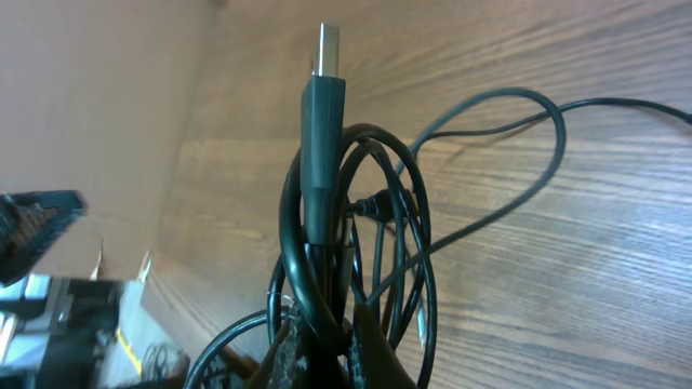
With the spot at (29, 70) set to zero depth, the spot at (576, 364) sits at -43 centimetres.
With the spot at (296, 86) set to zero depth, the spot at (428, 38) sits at -17 centimetres.
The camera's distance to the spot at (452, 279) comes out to 35 centimetres.
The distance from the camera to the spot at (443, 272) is 36 centimetres.
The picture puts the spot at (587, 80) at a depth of 31 centimetres.
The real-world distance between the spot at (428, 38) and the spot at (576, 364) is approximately 38 centimetres.
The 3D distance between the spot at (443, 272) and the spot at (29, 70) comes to 87 centimetres.
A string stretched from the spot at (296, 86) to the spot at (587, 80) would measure 43 centimetres.
